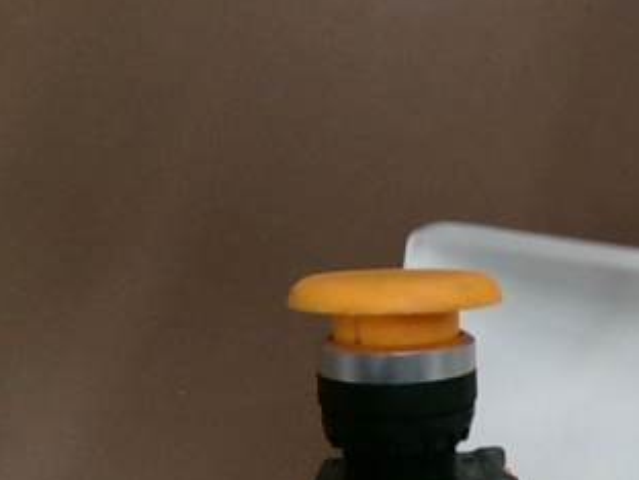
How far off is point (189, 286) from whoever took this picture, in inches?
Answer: 18 inches.
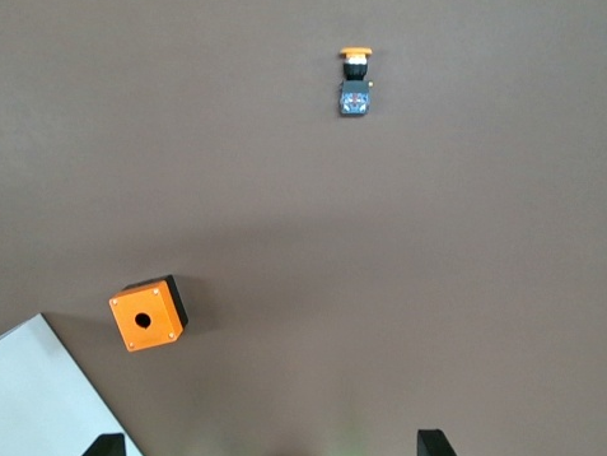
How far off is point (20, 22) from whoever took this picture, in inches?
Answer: 25 inches.
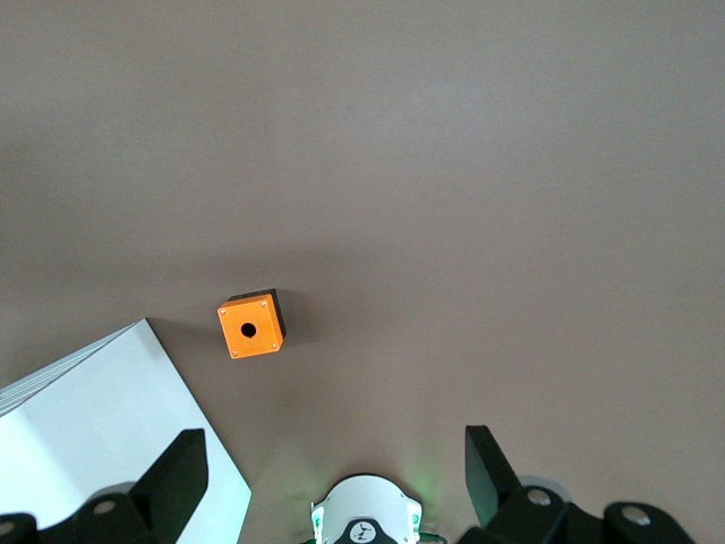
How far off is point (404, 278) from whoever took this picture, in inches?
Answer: 26 inches.
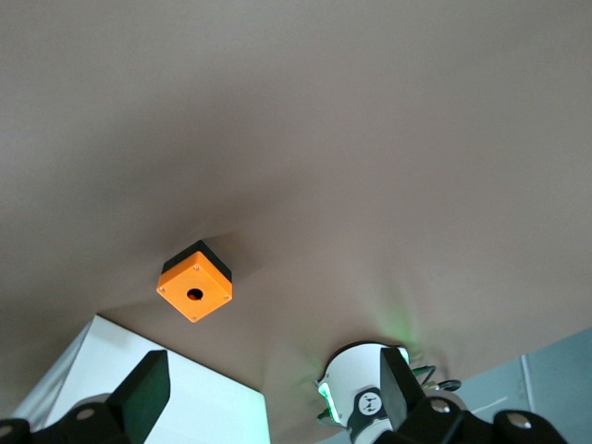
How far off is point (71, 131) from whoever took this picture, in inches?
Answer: 17 inches.
